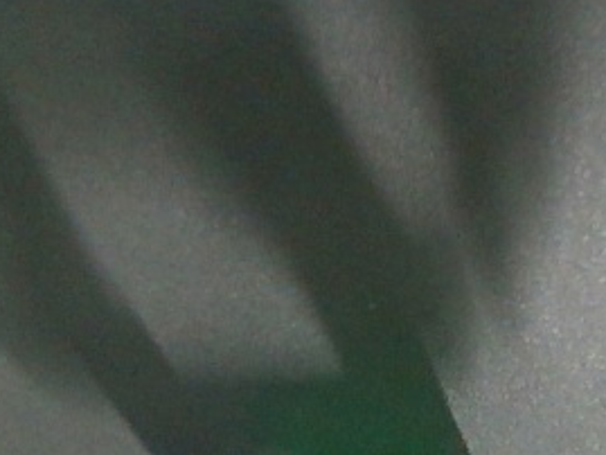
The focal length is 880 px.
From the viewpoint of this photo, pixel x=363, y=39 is 11.0 centimeters away.
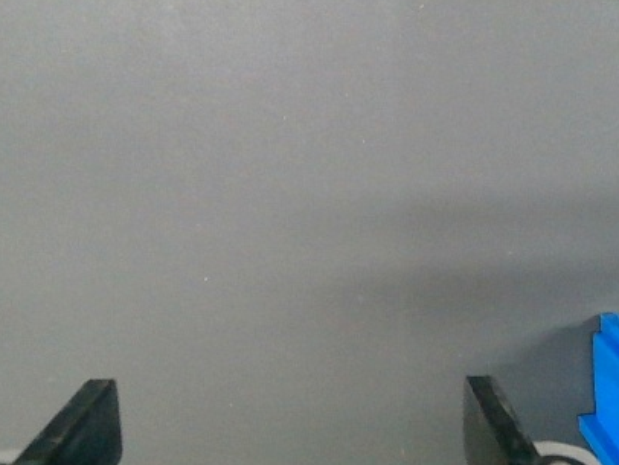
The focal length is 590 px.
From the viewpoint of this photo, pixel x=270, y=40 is 54.4 centimeters away.
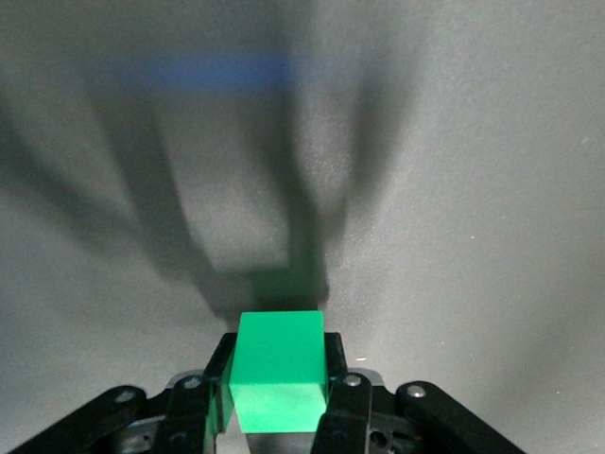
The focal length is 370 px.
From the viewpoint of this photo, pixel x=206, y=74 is 9.8 centimeters away.
